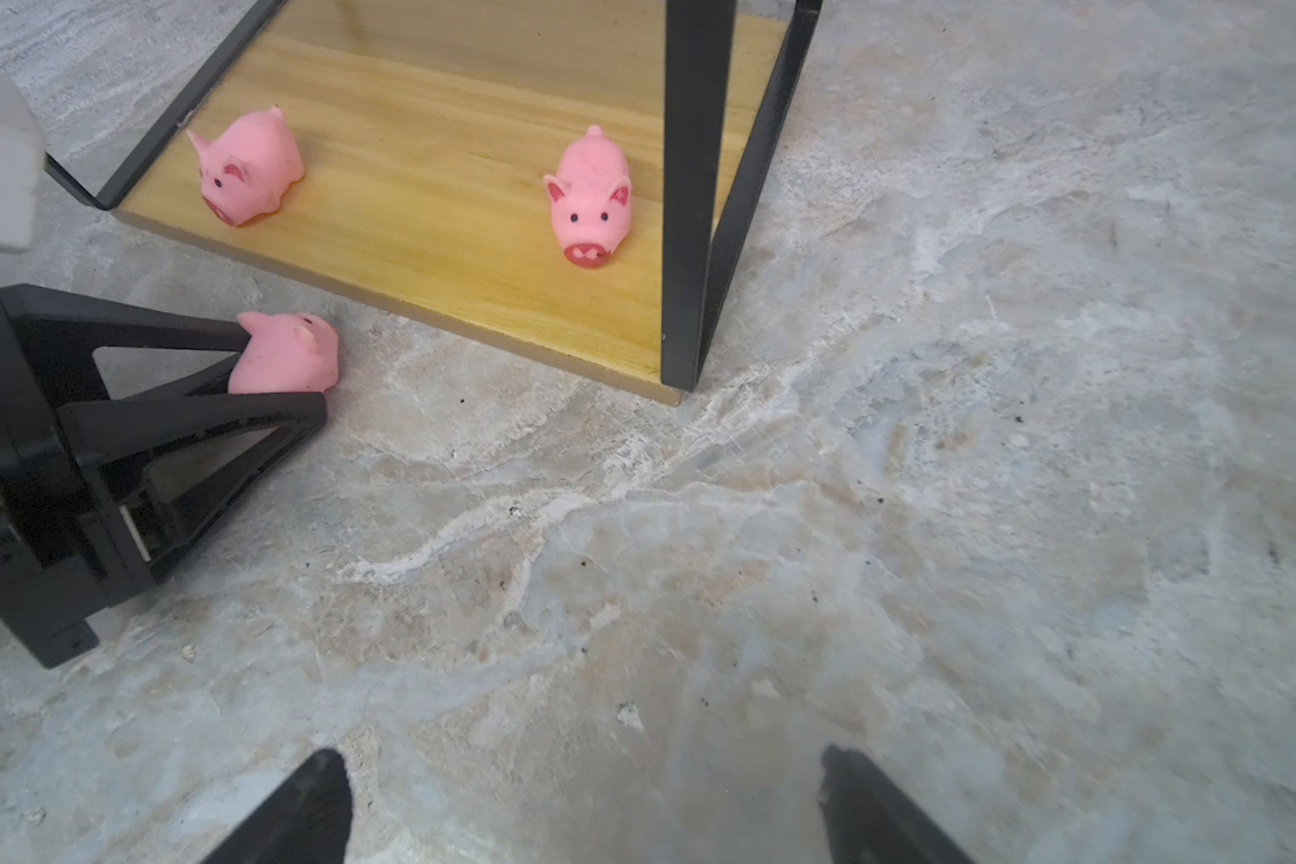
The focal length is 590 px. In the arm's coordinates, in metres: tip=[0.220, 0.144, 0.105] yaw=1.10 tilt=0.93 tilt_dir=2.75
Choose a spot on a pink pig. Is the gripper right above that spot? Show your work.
Pink pig: at (293, 353)
Going straight down, the gripper lands at: (611, 768)
Error right in the picture ≈ -0.115 m
Error up in the picture ≈ 0.132 m
Picture right, in the arm's axes = (cos(yaw), sin(yaw)) = (cos(1.10), sin(1.10)) = (0.454, 0.891)
Picture up, in the arm's axes = (-sin(yaw), cos(yaw)) = (-0.891, 0.454)
Move = error right × picture right + error up × picture up = -0.115 × (0.454, 0.891) + 0.132 × (-0.891, 0.454) = (-0.170, -0.043) m
Goal = tip + move = (0.220, 0.144) + (-0.170, -0.043) = (0.050, 0.101) m
Distance to move = √((-0.170)² + (-0.043)²) = 0.175 m
Lined up (within 0.02 m)? 0.175 ≥ 0.02, so no
